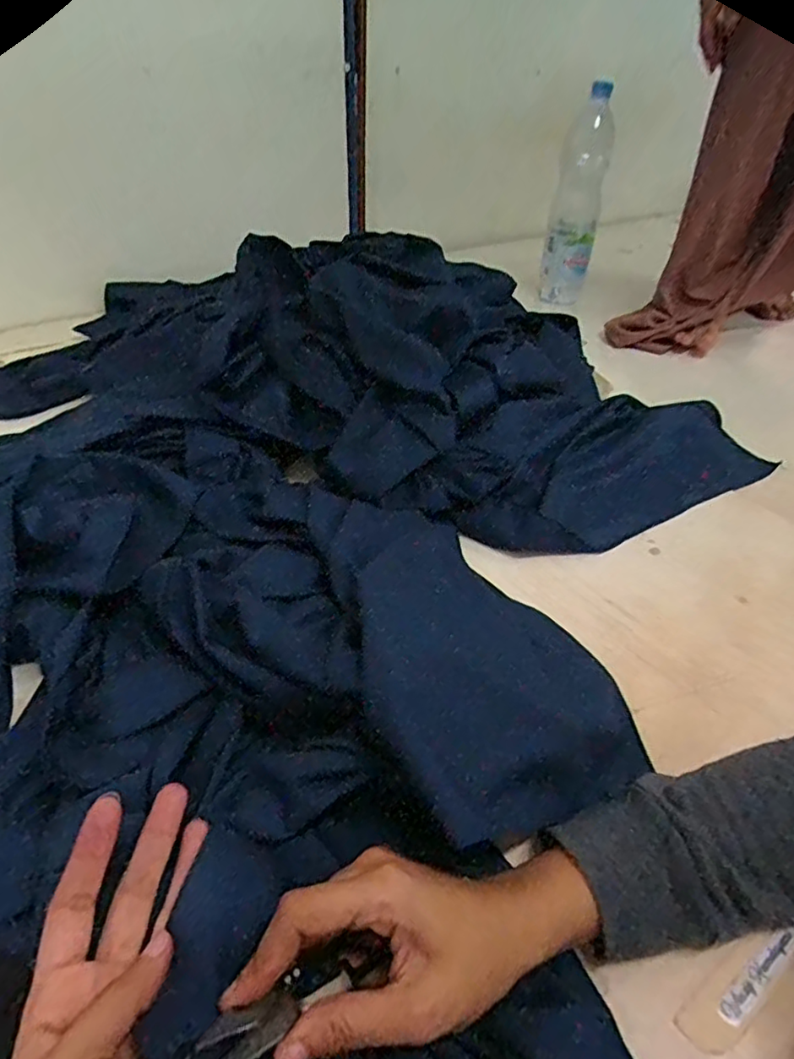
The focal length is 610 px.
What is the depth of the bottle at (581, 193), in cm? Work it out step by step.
Opposite edges: (600, 80), (556, 307)
Real span ≈ 40.7 cm
Span in the image = √((600 − 556)² + (307 − 80)²) = 231 px
Distance from the camera = focal length × real span ÷ span in the image = 610 × 40.7 ÷ 231 = 107.5 cm
